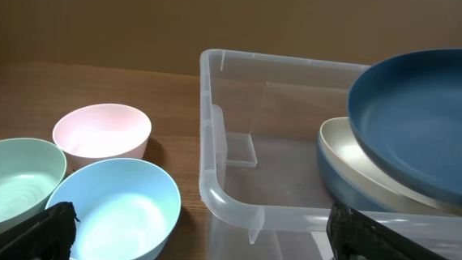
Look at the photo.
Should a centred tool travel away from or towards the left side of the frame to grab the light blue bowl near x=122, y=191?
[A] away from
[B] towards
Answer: B
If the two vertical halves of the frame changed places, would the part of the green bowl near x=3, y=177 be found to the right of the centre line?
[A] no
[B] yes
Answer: B
